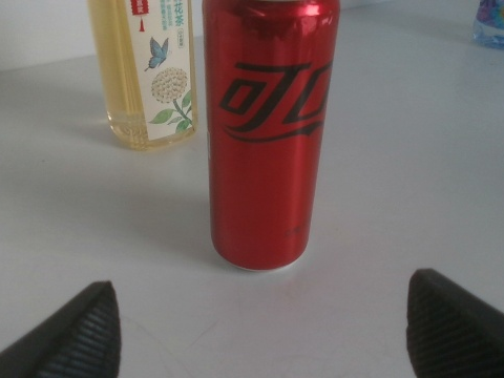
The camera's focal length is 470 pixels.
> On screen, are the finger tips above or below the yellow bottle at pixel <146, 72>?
below
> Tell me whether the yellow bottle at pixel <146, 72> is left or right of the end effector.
left
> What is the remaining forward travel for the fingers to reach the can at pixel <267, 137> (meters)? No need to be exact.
0.10
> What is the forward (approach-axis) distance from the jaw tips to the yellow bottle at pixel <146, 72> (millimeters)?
223
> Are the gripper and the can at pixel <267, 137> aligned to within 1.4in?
yes
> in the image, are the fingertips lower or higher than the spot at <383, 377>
higher
